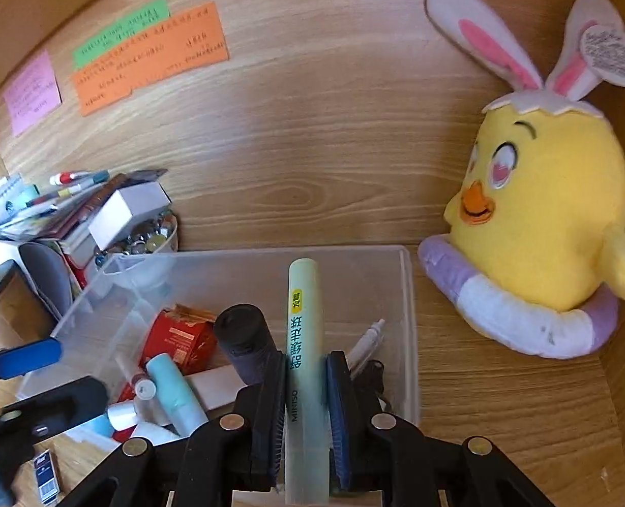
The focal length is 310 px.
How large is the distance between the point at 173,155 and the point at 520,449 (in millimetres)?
411

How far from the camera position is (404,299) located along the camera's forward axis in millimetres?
168

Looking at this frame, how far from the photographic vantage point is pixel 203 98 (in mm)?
271

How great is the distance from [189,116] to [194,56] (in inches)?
2.57

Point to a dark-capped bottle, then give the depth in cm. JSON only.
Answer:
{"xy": [247, 339], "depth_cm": 13.7}

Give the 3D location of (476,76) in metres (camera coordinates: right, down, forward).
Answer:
(0.142, -0.158, 0.214)

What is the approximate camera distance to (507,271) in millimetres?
153

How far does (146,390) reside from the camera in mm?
179

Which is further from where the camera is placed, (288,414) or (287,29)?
(287,29)

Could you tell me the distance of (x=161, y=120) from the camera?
0.29m

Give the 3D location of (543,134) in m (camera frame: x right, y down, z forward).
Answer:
(0.130, -0.071, 0.132)

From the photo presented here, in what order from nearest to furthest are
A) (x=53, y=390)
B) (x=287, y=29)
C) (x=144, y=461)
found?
(x=144, y=461)
(x=53, y=390)
(x=287, y=29)

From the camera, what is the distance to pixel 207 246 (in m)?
0.37

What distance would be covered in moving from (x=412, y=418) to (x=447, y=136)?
24.2 cm

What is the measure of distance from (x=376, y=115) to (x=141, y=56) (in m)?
0.24

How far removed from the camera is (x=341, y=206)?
320mm

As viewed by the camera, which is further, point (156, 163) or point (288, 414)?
point (156, 163)

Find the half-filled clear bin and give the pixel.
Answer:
(410, 303)

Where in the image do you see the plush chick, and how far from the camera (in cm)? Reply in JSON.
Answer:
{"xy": [547, 231], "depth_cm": 13.3}

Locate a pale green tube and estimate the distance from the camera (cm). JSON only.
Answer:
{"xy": [304, 334], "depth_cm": 12.1}

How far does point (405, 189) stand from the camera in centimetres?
29.5
